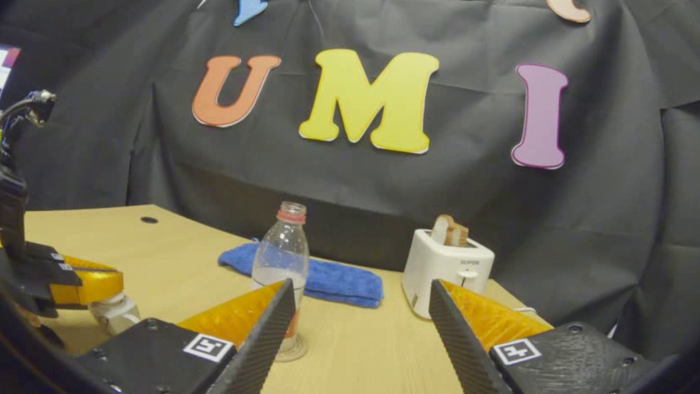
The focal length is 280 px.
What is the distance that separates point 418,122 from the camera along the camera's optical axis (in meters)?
0.625

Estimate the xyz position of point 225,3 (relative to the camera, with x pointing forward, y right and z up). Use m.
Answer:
(0.867, -0.612, 0.982)

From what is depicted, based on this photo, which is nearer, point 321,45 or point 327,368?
point 327,368

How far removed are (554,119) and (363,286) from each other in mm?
612

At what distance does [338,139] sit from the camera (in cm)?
69.0

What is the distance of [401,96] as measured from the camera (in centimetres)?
63.4

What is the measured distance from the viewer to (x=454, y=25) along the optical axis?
59.3 cm

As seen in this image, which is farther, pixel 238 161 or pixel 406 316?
pixel 238 161

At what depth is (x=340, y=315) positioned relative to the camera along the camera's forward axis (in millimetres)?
446

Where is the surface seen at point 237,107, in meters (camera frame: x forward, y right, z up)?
(0.796, -0.372, 0.317)

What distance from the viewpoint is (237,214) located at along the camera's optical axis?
2.633 ft

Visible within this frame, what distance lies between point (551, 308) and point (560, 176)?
401 mm

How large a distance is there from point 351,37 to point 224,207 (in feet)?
2.336

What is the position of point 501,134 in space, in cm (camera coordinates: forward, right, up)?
(55.5, 35.5, 15.9)

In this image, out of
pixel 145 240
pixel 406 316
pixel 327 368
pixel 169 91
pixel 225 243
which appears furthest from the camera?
pixel 169 91

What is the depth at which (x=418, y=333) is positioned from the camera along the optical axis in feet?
1.342

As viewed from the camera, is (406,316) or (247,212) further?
(247,212)

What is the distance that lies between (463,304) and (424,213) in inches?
21.33

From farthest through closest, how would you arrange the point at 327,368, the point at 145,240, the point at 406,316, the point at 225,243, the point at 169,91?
1. the point at 169,91
2. the point at 225,243
3. the point at 145,240
4. the point at 406,316
5. the point at 327,368

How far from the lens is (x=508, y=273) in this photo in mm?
602

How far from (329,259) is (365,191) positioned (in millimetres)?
241

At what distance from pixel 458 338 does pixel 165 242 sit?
715 millimetres

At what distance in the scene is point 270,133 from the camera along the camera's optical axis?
0.754 meters
